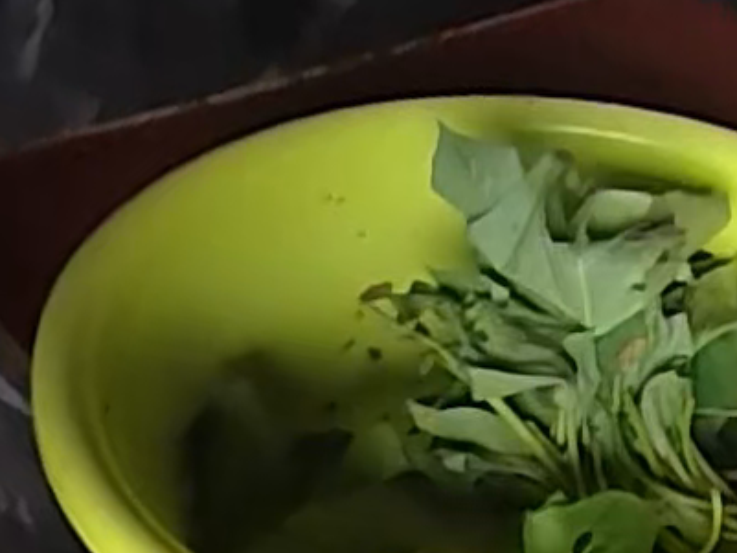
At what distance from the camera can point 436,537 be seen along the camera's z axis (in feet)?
1.462

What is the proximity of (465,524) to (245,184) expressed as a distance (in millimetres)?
170

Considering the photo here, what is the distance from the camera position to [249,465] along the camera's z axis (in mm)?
476

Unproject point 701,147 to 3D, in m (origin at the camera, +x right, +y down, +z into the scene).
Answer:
(0.153, -0.059, 0.564)

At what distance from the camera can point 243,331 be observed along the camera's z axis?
1.798ft

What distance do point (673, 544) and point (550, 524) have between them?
58 millimetres

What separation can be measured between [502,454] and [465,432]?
0.057 ft

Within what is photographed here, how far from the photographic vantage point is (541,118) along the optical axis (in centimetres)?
58.7

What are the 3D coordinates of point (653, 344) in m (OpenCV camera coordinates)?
(0.106, 0.025, 0.455)

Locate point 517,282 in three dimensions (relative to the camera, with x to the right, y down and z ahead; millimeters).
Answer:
(57, 2, 475)

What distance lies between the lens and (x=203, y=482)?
1.562 ft

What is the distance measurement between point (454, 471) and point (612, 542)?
0.275 ft

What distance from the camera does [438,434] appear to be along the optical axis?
1.563 feet

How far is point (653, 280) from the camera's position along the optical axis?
1.453 feet

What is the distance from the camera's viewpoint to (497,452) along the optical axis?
1.521 feet

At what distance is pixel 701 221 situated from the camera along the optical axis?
0.517 meters
